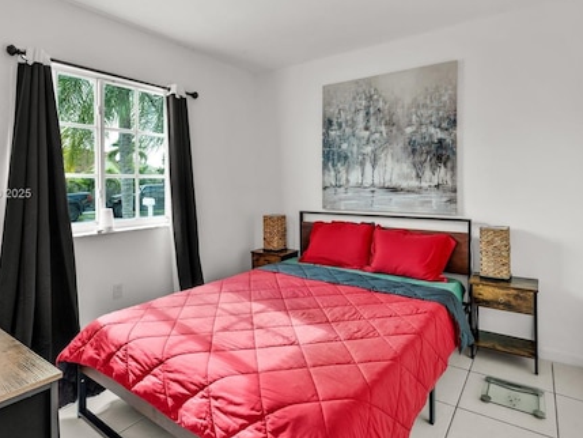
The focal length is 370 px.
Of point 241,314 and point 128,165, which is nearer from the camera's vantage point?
point 241,314

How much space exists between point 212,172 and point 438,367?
2.59 m

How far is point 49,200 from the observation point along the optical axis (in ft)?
7.95

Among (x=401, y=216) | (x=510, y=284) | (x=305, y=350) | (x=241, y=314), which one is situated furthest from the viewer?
(x=401, y=216)

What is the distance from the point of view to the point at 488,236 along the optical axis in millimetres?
2756

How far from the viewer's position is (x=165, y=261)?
3.27 meters

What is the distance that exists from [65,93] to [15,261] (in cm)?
122

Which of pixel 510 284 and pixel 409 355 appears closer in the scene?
pixel 409 355

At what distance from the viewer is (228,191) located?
3845 mm

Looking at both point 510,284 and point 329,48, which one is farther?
point 329,48

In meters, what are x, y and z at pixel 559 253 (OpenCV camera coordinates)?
(1.95, 0.24, 2.73)

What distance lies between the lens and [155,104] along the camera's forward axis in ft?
10.5

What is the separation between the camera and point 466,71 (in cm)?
294

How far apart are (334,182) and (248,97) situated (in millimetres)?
1384

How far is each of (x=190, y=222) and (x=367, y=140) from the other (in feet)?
5.84

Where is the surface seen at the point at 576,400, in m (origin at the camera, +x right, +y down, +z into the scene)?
(1.72, 1.08, 2.31)

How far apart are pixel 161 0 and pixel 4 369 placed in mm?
2362

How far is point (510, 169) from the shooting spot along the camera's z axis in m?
2.85

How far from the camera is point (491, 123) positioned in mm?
2895

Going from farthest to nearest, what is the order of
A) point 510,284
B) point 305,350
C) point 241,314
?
point 510,284
point 241,314
point 305,350

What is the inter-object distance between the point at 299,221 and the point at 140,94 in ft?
6.37

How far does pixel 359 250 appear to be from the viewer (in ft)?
10.7

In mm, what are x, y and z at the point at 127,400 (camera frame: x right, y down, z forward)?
(-804, 879, 1881)
